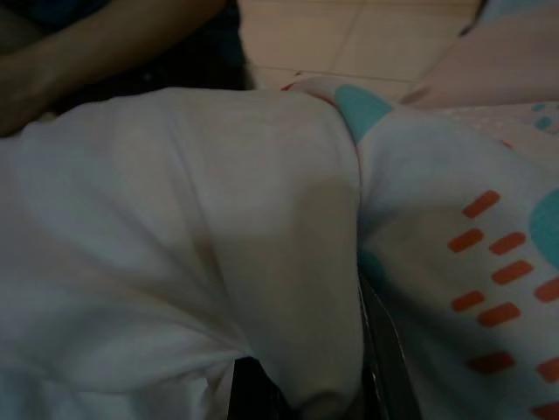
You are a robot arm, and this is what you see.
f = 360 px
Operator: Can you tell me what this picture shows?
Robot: It shows a dim close-up of plain white cloth bunched beside white fabric printed with teal shapes and orange-red dashes, with part of a person's arm at the upper left.
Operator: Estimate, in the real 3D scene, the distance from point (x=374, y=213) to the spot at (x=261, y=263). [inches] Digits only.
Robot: 1.5
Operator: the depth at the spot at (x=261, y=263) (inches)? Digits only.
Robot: 2.5
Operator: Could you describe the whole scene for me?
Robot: Soft white cloth fills much of this dimly lit view, with a fabric patterned in teal shapes and orange-red dashes on the right. Dark parts of what looks like a gripper show at the bottom, partly hidden by the cloth. A person's bare arm and dark clothing are at the upper left, and a pale tiled floor shows at the top.
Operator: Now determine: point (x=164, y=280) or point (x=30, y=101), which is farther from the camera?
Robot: point (x=30, y=101)
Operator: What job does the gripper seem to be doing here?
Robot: It seems to be handling a piece of soft white fabric.
